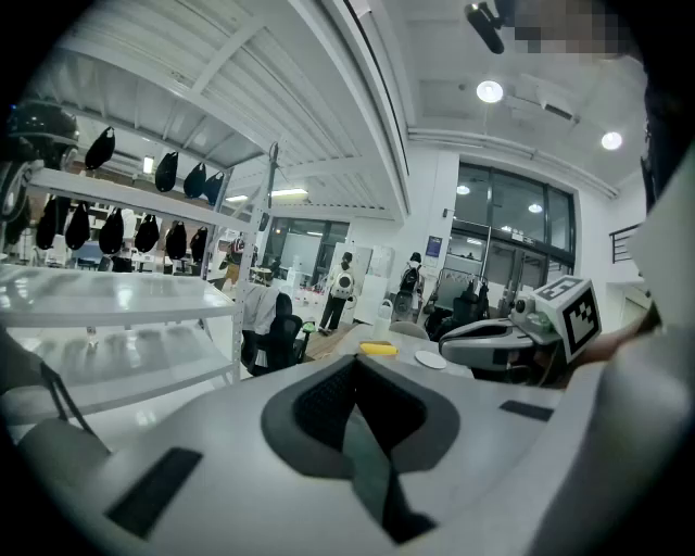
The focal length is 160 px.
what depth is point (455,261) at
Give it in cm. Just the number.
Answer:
338.5
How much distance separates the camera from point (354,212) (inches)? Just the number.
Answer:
164.0
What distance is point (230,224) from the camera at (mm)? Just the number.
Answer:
642
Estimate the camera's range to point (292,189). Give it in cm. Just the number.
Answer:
285.9
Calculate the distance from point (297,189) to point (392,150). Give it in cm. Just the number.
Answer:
186.5
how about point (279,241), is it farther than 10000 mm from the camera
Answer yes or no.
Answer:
no
